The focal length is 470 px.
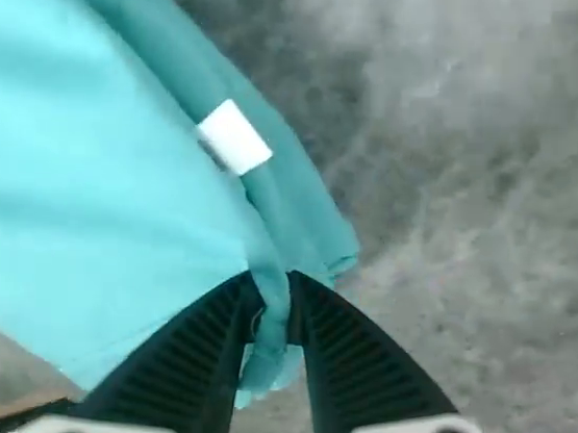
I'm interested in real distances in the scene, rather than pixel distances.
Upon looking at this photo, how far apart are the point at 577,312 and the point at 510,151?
0.075 m

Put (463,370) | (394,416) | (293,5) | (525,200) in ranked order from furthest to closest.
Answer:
(463,370) > (525,200) > (293,5) > (394,416)

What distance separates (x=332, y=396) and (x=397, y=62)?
0.317 ft

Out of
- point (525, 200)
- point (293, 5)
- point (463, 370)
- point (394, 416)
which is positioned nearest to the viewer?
point (394, 416)

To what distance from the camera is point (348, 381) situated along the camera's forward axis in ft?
0.296

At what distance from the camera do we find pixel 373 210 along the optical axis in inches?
6.38

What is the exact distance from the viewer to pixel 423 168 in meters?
0.153

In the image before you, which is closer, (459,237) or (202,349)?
(202,349)

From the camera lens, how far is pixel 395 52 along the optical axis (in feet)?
0.447

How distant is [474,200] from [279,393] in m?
0.120

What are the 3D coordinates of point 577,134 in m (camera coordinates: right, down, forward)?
(0.090, -0.025, 0.142)

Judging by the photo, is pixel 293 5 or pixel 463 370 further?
pixel 463 370

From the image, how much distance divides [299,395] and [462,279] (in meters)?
0.090

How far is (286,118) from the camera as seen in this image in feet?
0.489

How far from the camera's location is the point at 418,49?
5.32 inches

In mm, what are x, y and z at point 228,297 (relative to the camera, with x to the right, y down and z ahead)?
(-15, 20, 116)

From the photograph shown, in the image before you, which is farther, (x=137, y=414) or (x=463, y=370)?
(x=463, y=370)

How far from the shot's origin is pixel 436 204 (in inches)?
6.25

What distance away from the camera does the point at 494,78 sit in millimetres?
137

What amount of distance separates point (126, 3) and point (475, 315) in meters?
0.158

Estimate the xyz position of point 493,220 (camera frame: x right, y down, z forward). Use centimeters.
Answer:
(7.1, 0.1, 16.0)

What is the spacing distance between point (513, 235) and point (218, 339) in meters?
0.113

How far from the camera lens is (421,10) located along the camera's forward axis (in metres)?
0.130
